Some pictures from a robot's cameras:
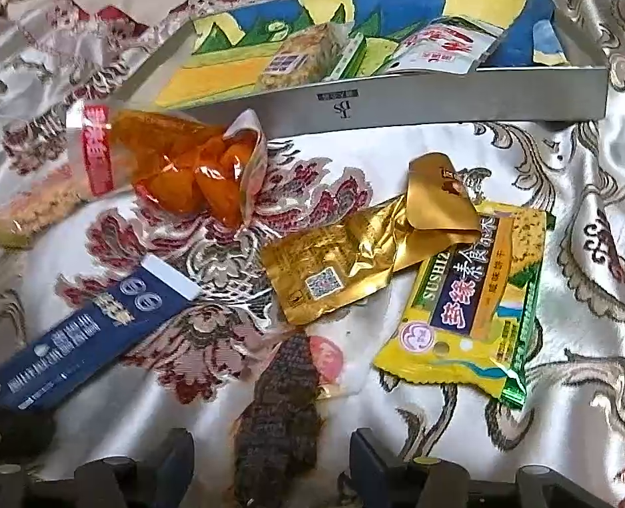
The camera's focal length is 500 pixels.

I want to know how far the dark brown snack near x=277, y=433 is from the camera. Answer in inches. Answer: It's roughly 6.3 in from the lens.
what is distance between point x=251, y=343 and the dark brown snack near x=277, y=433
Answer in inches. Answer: Roughly 2.0 in in a straight line.
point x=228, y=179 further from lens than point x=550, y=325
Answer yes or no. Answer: Yes
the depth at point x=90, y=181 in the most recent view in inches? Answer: About 10.2 in.
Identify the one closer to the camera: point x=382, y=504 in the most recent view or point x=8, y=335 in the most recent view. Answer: It looks like point x=382, y=504 in the most recent view is nearer.
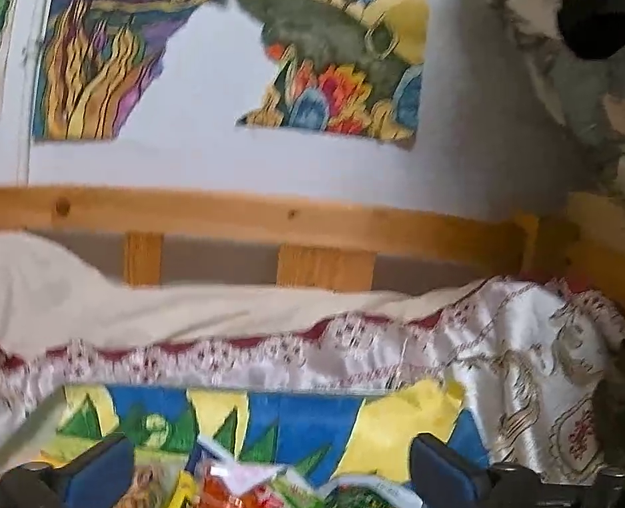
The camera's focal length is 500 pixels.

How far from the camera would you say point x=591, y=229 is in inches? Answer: Looks like 22.7 in.
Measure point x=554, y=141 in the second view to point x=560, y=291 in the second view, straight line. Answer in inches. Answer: Estimated: 11.7 in.
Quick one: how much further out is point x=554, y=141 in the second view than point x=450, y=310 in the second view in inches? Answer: by 5.0 in
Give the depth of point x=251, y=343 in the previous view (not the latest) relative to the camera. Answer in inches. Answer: Roughly 8.0 in.
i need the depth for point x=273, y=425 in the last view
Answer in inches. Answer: Close to 15.7 in.
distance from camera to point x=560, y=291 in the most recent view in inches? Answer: 18.7 in, roughly.
